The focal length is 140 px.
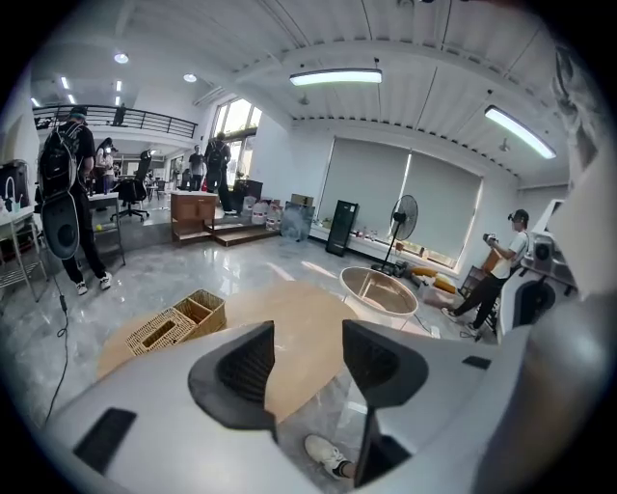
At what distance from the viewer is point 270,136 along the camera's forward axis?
3.546 meters

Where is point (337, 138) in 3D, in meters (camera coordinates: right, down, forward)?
(0.720, -2.669, 3.016)

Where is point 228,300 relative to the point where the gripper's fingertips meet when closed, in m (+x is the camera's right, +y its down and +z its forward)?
(-0.361, 0.178, 0.463)

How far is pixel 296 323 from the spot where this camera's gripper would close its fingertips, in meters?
0.511

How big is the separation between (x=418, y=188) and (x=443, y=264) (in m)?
1.846

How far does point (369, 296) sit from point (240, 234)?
7.545 feet

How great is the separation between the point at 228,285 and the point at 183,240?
1.244 m

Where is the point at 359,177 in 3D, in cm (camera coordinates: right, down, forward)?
(116.5, -163.0, 304.6)

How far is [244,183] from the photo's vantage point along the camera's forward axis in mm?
3229

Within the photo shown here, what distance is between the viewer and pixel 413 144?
7.480 ft

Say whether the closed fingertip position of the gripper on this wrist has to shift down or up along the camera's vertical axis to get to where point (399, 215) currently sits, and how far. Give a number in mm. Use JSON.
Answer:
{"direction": "up", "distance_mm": 625}

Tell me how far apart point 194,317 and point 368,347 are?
2.045 ft

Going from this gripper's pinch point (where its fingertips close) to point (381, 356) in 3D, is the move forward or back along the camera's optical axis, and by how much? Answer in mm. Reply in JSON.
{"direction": "back", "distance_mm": 53}

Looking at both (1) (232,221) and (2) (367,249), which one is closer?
(1) (232,221)

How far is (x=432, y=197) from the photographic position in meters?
2.494

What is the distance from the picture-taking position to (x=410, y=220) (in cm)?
228.5

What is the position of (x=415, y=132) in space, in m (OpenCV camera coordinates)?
(2.183, -2.364, 2.104)

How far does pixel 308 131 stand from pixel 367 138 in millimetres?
1477

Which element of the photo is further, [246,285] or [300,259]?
[300,259]

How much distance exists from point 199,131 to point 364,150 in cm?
774.5

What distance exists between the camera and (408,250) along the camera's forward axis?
2.949m

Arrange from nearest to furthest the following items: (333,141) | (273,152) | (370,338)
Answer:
(370,338), (333,141), (273,152)

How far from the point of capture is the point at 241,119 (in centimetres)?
418.1

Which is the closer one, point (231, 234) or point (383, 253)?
point (231, 234)

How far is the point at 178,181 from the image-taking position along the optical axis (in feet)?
15.450

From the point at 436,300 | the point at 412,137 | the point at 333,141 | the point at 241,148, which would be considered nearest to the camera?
the point at 436,300

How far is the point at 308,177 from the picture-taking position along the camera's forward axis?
11.163ft
